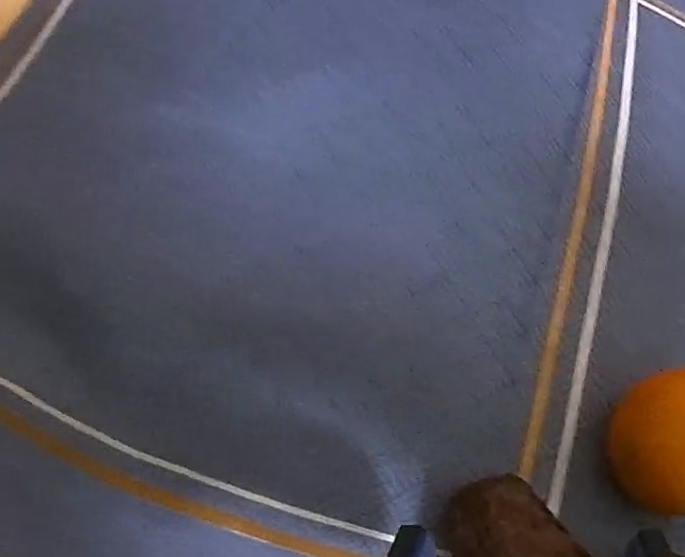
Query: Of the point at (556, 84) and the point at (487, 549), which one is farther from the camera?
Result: the point at (556, 84)
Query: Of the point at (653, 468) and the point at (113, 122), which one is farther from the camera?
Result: the point at (113, 122)
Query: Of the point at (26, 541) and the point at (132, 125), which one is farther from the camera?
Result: the point at (132, 125)
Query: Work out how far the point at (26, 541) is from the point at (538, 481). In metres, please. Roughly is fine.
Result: 0.13 meters
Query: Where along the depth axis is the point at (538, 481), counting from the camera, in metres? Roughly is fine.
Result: 0.14 meters
